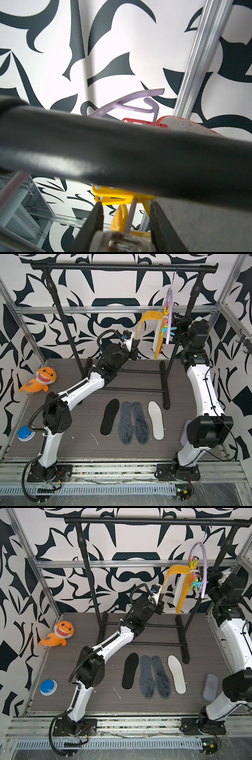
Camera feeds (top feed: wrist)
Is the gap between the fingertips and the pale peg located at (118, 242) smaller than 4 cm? yes
